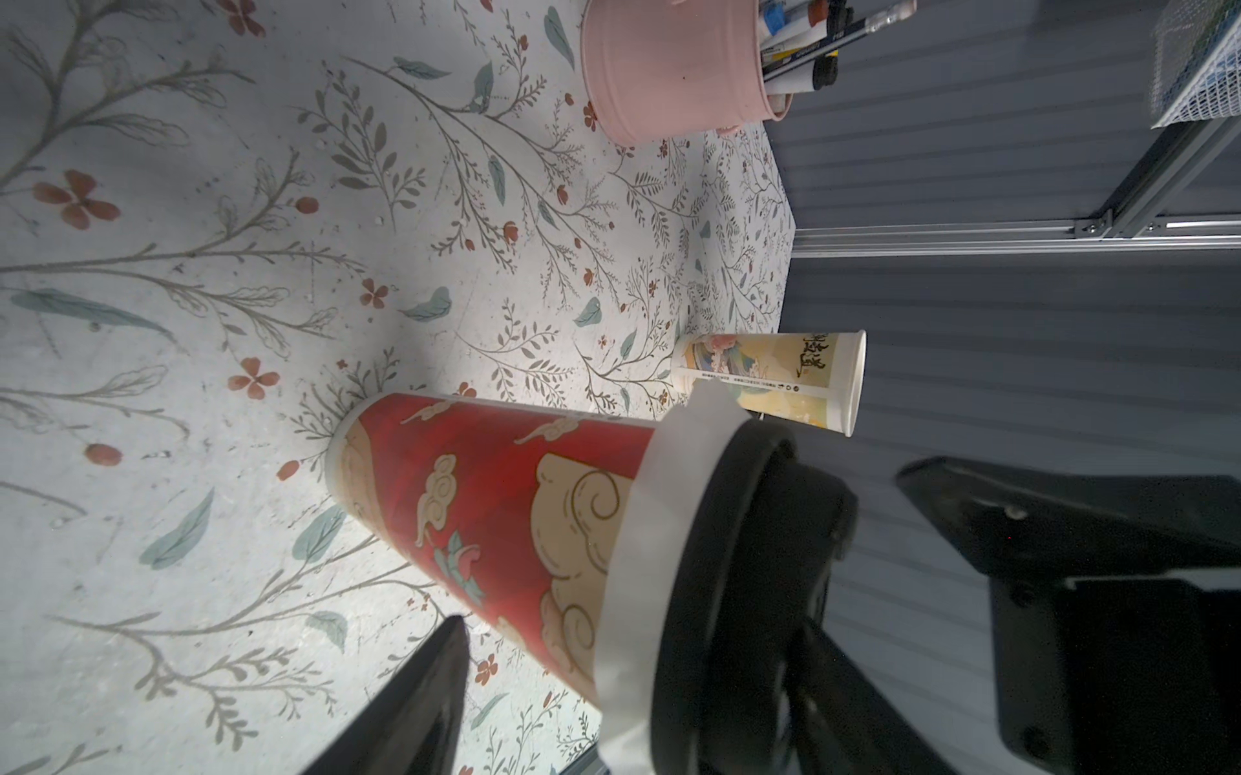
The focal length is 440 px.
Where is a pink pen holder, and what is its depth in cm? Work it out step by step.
Position in the image: (669, 55)
Edges: (584, 76), (759, 54)
Size in pixels = √((759 - 584)² + (76 - 54)²) = 176 px
Actual size ≈ 11.2 cm
Depth = focal length · actual size / size in pixels = 440 · 11.2 / 176 = 28.0 cm
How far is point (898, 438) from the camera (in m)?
0.726
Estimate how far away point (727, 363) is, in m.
0.411
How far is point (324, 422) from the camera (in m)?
0.181
